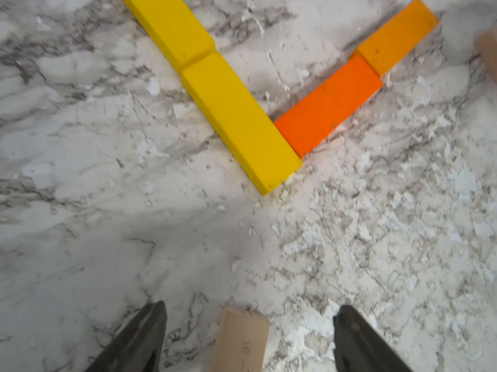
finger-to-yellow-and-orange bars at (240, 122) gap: 4 inches
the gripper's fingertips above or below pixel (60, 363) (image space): above
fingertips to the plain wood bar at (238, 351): 0 inches to the left, 2 inches down, 1 inch forward
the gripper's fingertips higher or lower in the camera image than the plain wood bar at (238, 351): higher
